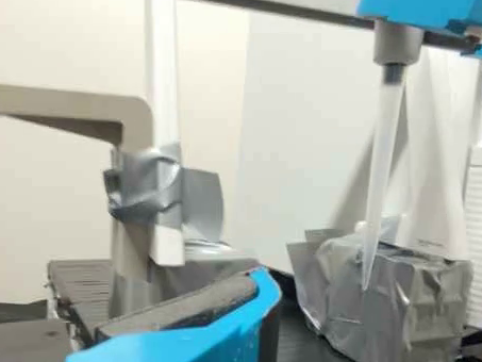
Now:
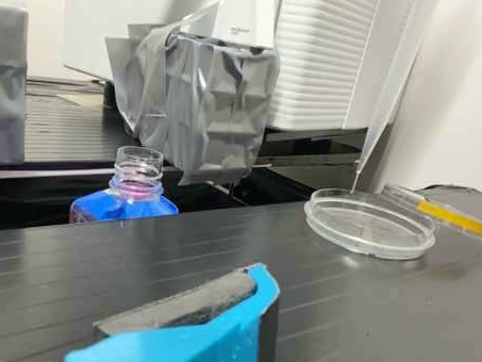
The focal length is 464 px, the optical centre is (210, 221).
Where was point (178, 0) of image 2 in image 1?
[349, 206]
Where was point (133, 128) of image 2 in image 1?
[318, 325]
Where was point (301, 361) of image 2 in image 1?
out of view
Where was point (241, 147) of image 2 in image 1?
[440, 350]
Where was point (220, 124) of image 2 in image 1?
[422, 332]
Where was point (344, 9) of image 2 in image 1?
out of view
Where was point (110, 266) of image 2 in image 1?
out of view
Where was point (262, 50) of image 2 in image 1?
[456, 261]
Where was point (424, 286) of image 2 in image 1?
out of view
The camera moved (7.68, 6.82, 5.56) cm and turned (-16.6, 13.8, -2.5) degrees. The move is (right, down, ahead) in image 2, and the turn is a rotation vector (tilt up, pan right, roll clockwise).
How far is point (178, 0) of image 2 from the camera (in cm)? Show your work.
In image 1: (349, 206)
Lens distortion: small
Without the rotation = (349, 206) rotated by (16.6, -13.8, 2.5) degrees = (240, 73)
Parallax in y = 73 - 0 = 73 px
Pixels from centre = 73 - 221 = -148 px
Depth = (focal length · move down - pixels from centre · move ahead) / parallax = (464 · 6.82 - (-148) · 5.56) / 73 = (3164.48 - (-822.88)) / 73 = 3987.36 / 73 = 54.6 cm
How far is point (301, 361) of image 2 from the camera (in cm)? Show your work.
In image 1: out of view, so can't triangulate
Depth ≈ 19.4 cm
